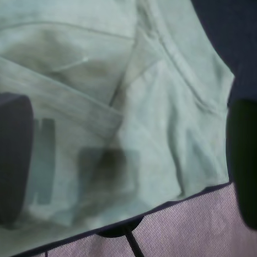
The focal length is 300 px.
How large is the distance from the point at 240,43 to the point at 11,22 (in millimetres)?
141

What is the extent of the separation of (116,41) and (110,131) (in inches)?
2.07

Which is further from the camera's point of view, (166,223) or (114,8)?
(166,223)

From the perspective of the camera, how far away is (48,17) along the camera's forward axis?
0.17 metres

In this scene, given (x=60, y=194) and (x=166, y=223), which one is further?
(x=166, y=223)

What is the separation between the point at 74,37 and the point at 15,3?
0.115 feet

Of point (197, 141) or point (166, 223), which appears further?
point (166, 223)

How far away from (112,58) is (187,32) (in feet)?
0.16

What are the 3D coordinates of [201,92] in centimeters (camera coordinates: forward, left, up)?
(19.2, -4.6, 2.3)

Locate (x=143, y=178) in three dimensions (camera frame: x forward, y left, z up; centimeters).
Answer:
(19.3, -1.0, -3.3)

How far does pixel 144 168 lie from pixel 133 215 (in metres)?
0.03

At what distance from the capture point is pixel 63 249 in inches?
37.21

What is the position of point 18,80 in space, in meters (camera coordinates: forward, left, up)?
(0.169, 0.061, 0.027)

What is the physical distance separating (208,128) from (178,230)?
936mm

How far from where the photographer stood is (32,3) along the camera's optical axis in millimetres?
167

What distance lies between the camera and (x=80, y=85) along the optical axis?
17.7 cm

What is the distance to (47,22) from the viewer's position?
16.9cm

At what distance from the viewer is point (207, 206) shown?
105.9 cm

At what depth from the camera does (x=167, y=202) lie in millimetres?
202

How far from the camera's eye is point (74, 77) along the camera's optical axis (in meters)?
0.18

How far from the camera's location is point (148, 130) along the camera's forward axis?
0.19 m
